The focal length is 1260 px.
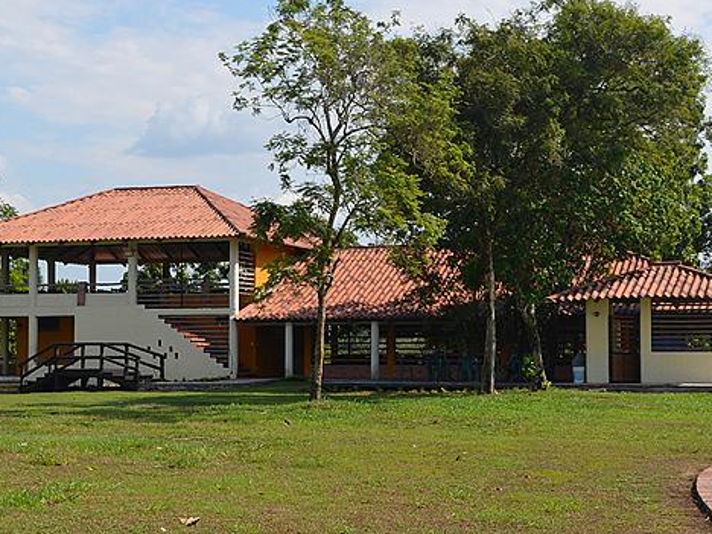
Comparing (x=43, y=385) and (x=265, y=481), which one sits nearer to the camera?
(x=265, y=481)

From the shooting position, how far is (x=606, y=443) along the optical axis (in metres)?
17.1

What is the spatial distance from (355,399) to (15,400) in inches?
322

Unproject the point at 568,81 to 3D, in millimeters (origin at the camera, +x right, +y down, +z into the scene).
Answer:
(4734, -4140, 28150)

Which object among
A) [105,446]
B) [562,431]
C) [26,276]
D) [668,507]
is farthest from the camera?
[26,276]

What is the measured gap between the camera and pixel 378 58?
25.2 meters

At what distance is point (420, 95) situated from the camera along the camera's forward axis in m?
26.0

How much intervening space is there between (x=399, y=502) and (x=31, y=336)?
98.0ft

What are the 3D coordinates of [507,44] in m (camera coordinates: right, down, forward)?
(3.32, -4.88, 27.70)

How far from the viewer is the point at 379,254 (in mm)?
41951

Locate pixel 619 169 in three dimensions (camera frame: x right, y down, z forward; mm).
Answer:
(6058, -2235, 28973)

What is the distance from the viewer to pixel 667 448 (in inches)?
644

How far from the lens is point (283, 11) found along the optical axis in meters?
25.0

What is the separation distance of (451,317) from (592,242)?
4986mm

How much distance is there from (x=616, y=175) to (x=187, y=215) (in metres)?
15.0

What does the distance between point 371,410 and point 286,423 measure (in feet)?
11.4

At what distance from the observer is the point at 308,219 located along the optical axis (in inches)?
1007

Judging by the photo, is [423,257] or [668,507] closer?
[668,507]

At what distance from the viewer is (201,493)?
1180cm

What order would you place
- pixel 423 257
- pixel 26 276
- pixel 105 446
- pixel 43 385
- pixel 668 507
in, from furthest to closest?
pixel 26 276, pixel 43 385, pixel 423 257, pixel 105 446, pixel 668 507

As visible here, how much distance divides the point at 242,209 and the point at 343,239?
17.6m

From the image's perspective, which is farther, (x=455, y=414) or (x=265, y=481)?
(x=455, y=414)

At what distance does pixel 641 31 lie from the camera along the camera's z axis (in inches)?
1098
